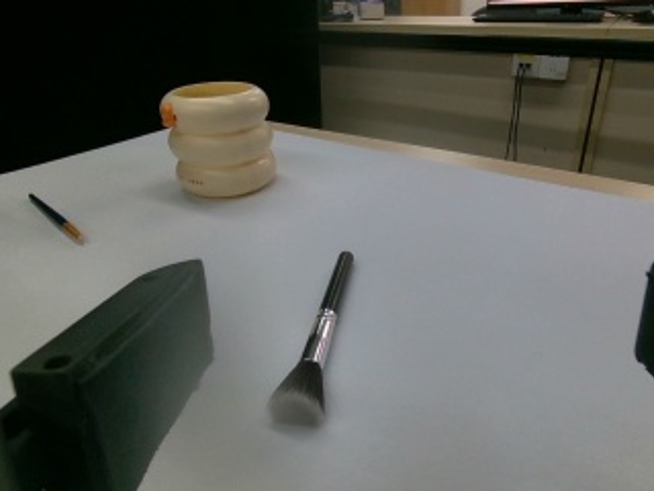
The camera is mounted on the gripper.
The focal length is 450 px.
Can you tell me whether the makeup brush @ <315, 340> or the holder is closer to the camera?
makeup brush

In this picture, how far from the camera is the thin brush @ <56, 217>, in cm?
40.2

Can I get the width of the holder, in cm?
9.6

